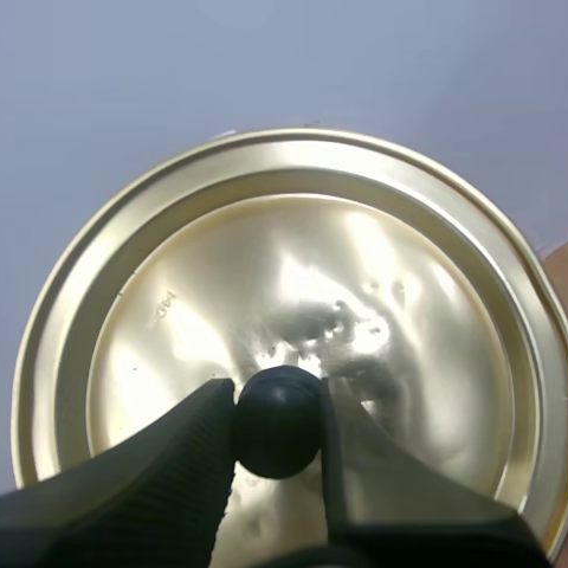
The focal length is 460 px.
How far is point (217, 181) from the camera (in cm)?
14.8
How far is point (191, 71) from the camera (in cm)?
27.0
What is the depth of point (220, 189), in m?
0.150
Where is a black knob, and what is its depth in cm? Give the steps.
Position in the image: (277, 414)
Endpoints: (276, 367), (276, 478)
Span in the image = 478 - 367 = 111 px
Physical span ≈ 2.9 cm
Distance = focal length × physical span / span in the image = 460 × 2.9 / 111 = 12.0 cm
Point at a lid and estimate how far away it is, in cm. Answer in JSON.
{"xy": [330, 253], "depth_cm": 15.1}
